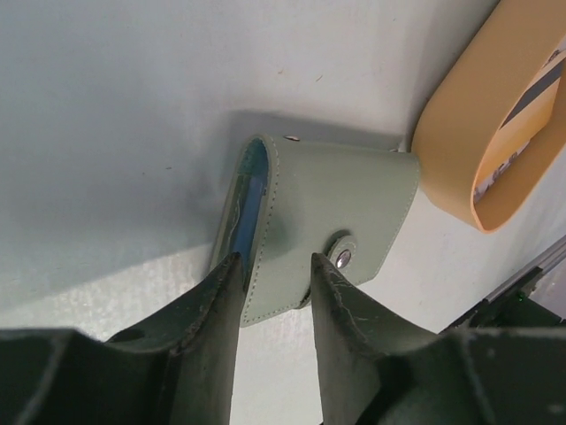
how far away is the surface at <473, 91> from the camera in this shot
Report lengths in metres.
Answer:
0.180 metres.
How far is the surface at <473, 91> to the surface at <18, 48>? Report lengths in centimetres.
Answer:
17.9 centimetres.
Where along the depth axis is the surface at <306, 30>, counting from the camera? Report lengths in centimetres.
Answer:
13.7 centimetres.
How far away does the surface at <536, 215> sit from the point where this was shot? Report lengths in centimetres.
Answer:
46.0 centimetres.
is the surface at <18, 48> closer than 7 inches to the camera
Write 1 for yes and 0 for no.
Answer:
1
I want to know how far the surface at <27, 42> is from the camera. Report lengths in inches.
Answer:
3.5 inches.
